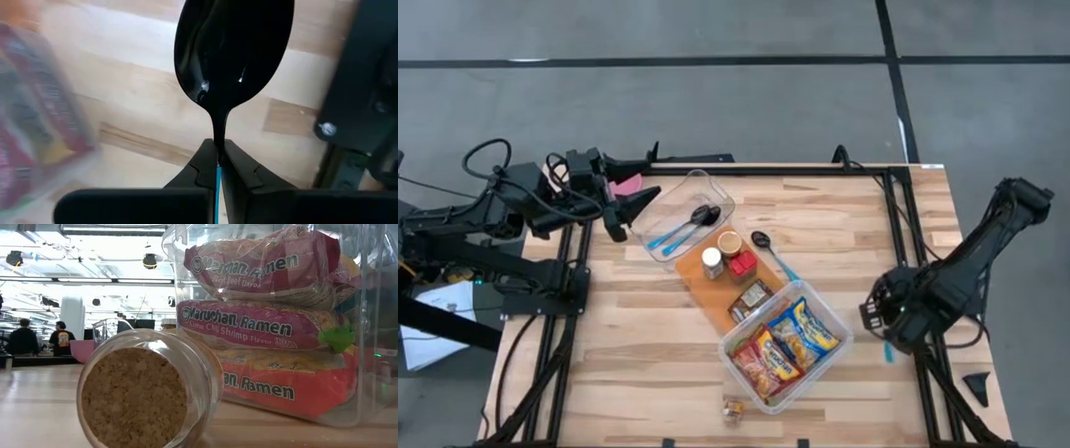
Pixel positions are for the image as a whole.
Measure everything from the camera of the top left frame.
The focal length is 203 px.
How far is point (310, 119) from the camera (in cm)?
17.9
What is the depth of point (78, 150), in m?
0.192
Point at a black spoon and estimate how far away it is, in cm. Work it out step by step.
Location: (233, 56)
Endpoints: (174, 68), (267, 83)
Size in the image = √((267 − 174)² + (83 − 68)²) = 94 px
Physical size ≈ 4.3 cm
Depth = focal length × physical size ÷ size in the image = 203 × 4.3 ÷ 94 = 9.3 cm
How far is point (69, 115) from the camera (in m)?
0.196
